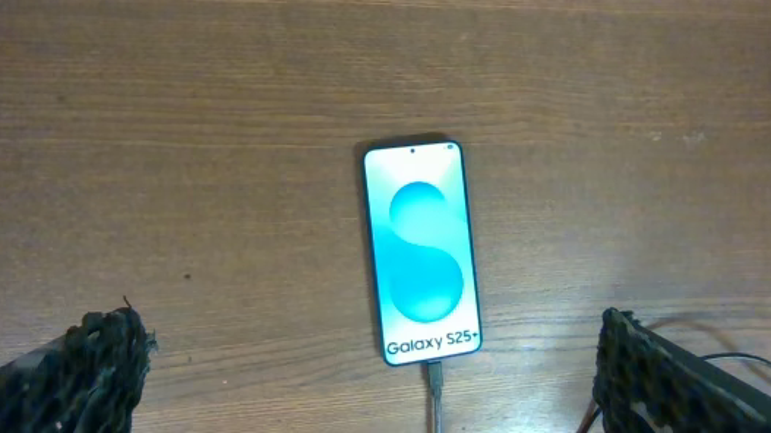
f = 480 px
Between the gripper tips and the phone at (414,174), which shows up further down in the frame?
In the frame, the gripper tips appear further down.

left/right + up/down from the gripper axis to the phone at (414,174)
You'd move 2.5 cm right and 8.3 cm down.

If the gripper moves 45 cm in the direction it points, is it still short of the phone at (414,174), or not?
no

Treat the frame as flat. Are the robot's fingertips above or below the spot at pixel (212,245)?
In the frame, the robot's fingertips are below the spot at pixel (212,245).

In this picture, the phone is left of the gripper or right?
I'm going with right.

